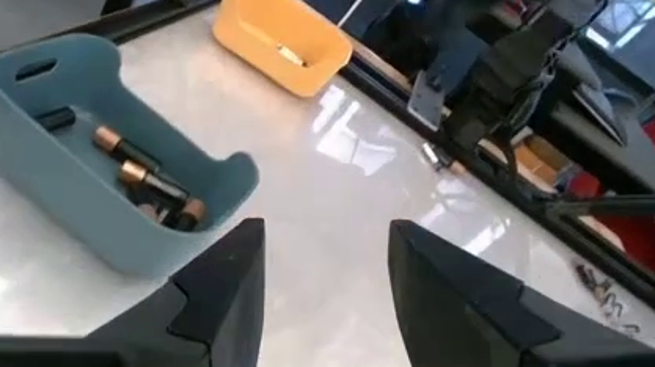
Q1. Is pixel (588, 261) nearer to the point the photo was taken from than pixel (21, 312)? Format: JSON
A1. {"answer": false}

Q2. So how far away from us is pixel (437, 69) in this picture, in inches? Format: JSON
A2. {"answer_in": 31.5}

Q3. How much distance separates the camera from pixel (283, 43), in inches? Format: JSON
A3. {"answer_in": 23.7}

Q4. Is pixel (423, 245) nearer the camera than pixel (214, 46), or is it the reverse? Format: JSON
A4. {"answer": "pixel (423, 245)"}

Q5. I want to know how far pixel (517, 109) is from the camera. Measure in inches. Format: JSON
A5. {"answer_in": 25.8}

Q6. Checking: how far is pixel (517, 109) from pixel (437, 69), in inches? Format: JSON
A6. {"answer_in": 7.1}

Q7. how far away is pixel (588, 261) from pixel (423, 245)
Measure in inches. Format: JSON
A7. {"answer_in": 27.5}

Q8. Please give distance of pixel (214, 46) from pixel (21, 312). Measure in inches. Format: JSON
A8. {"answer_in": 14.2}

